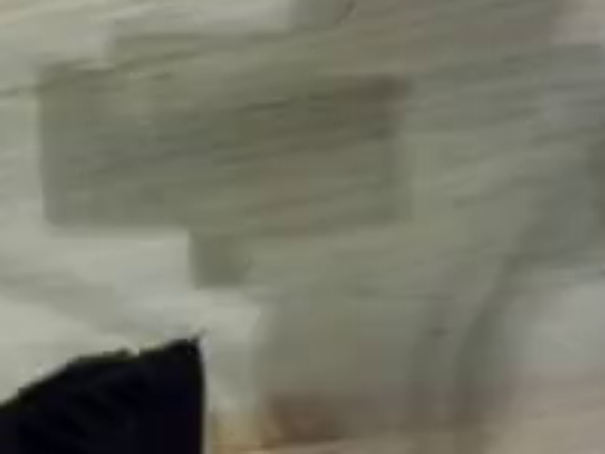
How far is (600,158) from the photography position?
310 mm

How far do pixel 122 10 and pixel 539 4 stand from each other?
4.23 inches

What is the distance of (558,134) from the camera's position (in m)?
0.306

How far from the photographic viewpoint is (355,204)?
0.307 metres

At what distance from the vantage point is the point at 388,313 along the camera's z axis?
1.049ft

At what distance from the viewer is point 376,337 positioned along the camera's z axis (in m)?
0.322

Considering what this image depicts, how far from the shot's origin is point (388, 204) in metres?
0.308

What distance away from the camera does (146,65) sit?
0.946 ft

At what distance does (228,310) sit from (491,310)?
76 mm

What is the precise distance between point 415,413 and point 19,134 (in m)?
0.142

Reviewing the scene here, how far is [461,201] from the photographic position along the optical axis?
0.310 metres

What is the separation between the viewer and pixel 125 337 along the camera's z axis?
0.314m

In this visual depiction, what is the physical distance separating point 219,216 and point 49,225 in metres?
0.047

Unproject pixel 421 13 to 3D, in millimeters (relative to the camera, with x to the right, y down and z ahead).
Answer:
(30, -55, 291)

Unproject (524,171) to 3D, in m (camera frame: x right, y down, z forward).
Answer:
(0.060, -0.015, 0.309)

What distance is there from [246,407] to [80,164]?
88mm

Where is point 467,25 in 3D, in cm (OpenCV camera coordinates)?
(4.2, -5.2, 29.4)

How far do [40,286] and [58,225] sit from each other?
0.063 feet
